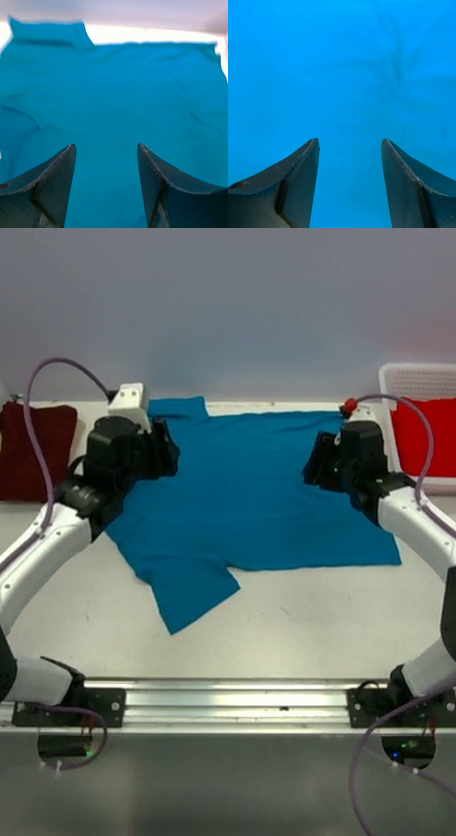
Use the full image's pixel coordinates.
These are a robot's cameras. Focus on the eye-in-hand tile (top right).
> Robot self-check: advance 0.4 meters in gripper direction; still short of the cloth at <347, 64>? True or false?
false
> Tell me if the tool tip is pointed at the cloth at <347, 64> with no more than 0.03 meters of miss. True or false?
false
